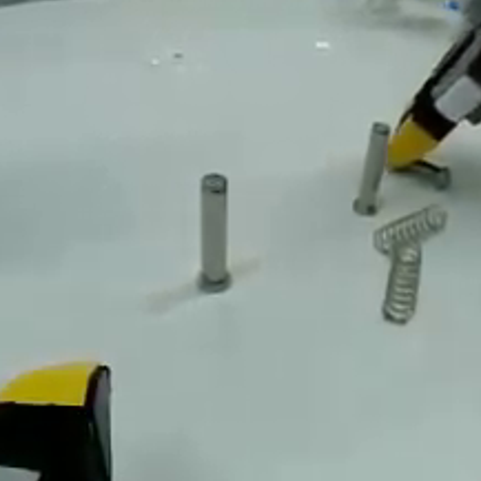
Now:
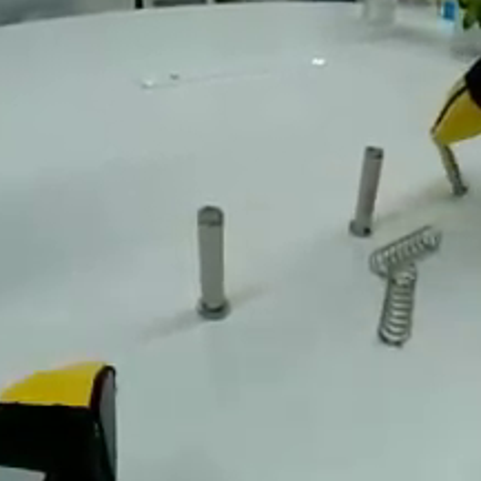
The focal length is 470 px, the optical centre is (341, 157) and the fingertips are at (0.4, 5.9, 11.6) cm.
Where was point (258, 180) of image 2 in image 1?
[262, 154]
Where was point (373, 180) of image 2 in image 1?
[379, 157]
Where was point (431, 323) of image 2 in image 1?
[434, 304]
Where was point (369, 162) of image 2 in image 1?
[375, 138]
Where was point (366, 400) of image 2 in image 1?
[369, 379]
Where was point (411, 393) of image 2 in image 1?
[412, 377]
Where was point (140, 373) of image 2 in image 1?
[140, 346]
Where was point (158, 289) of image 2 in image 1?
[159, 261]
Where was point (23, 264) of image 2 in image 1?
[24, 237]
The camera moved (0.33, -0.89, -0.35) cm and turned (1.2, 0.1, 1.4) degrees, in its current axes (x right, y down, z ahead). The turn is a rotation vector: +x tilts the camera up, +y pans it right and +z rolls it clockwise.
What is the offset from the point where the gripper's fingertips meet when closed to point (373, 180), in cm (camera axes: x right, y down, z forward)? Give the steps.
In image 1: (379, 157)
Lens distortion: small
Without the rotation = (379, 157) rotated by (-1.2, -0.1, -1.4) degrees = (378, 166)
Disparity in y = 166 - 180 = -14 px
Pixels from centre = 166 - 157 = 9 px
Depth = (focal length * move down - pixels from centre * move ahead) / disparity = (470 * (-0.89) - 9 * (-0.35)) / (-14) = (-418.3 - (-3.15)) / (-14) = -415.15 / (-14) = 29.7 cm
Right of the camera = (x - centre x) * depth / focal length = (373 - 341) * 29.7 / 470 = 2.0 cm
Down from the camera = (y - centre y) * depth / focal length = (180 - 157) * 29.7 / 470 = 1.5 cm
From the fingertips = (right, down, depth) - fingertips = (2.0, 1.5, 29.7) - (0.4, 5.9, 11.6) = (1.6, -4.4, 18.1) cm
Would closing now pinch that exact spot? no
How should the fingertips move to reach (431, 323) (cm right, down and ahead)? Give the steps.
In image 1: (434, 304)
Lens distortion: too large to triangulate
Estimated depth: about 23.3 cm
Right of the camera: about 4.7 cm
Down from the camera: about 8.8 cm
From the fingertips = (right, down, depth) - fingertips = (4.7, 8.8, 23.3) - (0.4, 5.9, 11.6) = (4.3, 2.9, 11.7) cm
Would closing now pinch that exact spot? no
